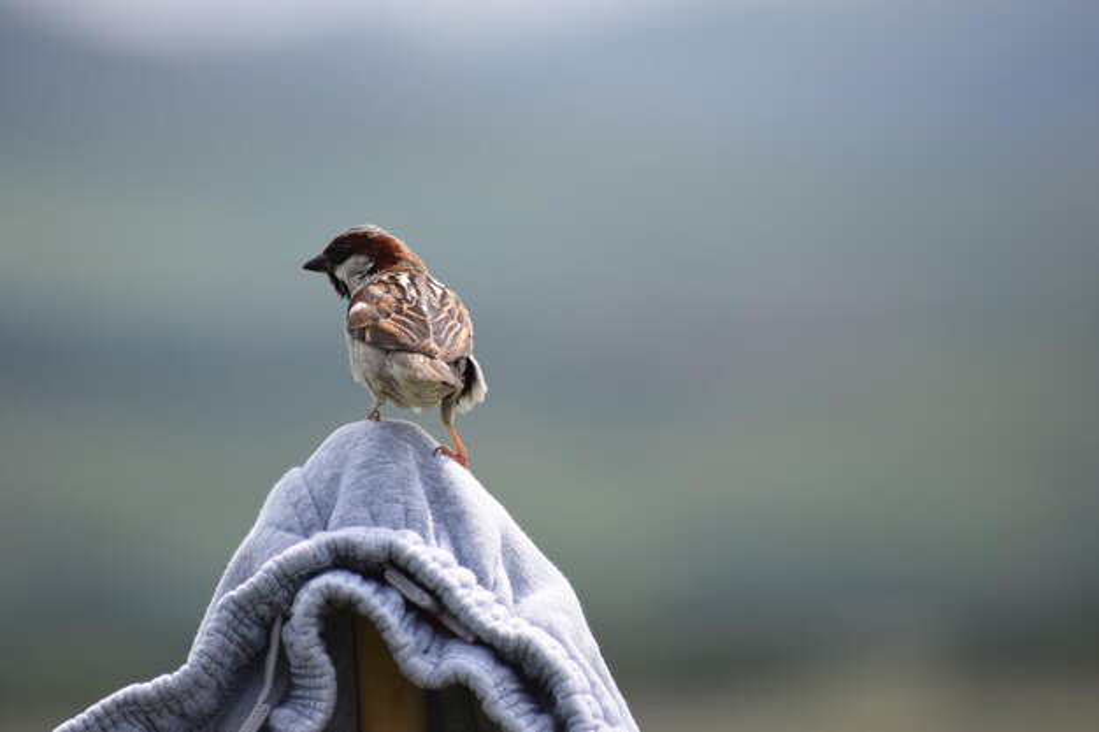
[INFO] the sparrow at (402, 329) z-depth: 681 mm
